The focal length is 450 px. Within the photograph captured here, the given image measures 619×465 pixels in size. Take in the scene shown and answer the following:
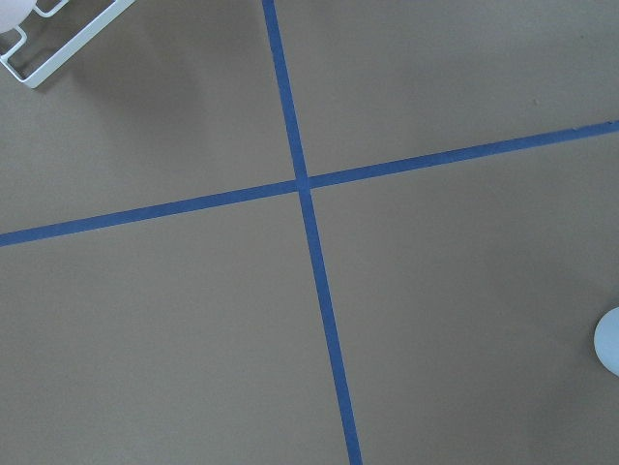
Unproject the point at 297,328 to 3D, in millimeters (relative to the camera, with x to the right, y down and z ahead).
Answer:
(-10, 76, 366)

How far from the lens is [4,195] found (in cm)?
36.7

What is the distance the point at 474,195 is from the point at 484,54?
119 mm

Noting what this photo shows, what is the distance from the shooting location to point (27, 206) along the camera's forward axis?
0.366 metres

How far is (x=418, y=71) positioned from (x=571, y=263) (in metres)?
0.204

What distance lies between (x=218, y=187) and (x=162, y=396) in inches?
6.88

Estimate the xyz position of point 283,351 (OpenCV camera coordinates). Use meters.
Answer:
(-0.021, 0.094, 0.365)

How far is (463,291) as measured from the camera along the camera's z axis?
0.370 metres

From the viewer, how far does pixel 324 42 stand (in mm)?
376

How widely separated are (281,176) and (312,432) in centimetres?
20.9

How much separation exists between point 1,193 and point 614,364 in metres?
0.504

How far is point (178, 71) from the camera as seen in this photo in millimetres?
373

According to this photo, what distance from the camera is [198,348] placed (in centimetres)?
36.4

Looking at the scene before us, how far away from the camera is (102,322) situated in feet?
1.193

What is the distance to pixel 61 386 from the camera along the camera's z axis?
361 mm

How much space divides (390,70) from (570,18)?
161mm

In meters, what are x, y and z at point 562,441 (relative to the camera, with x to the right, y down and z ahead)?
(0.206, 0.168, 0.366)

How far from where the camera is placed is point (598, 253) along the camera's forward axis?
37.2 centimetres
